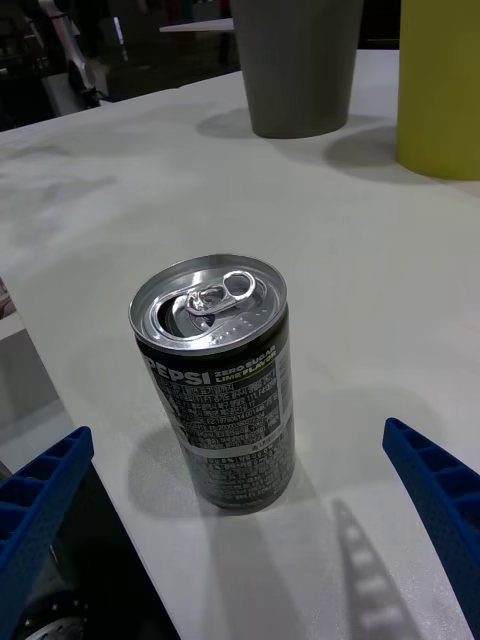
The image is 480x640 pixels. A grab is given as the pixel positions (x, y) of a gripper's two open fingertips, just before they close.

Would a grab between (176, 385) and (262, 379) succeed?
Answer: No

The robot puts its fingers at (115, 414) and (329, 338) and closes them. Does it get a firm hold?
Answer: Yes

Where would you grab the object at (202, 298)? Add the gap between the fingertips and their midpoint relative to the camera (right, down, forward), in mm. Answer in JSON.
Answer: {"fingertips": [[121, 381], [317, 341]], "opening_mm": 74, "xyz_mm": [-6, 14, 145]}

